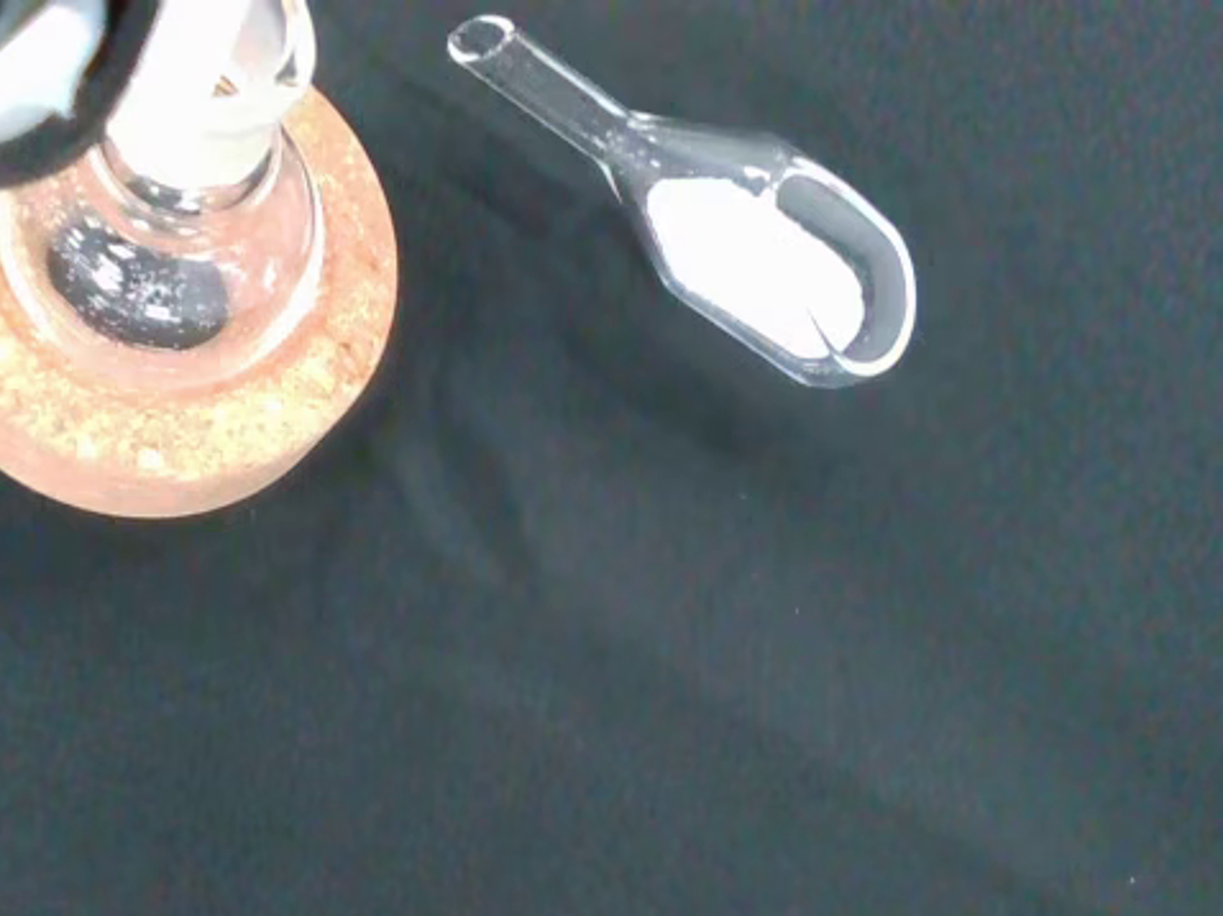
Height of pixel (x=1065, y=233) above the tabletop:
0 mm
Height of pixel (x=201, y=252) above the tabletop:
43 mm
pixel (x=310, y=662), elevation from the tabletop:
0 mm
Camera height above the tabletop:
267 mm
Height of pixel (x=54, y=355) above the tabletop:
27 mm
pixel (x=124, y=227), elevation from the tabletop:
44 mm
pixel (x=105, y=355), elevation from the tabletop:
28 mm
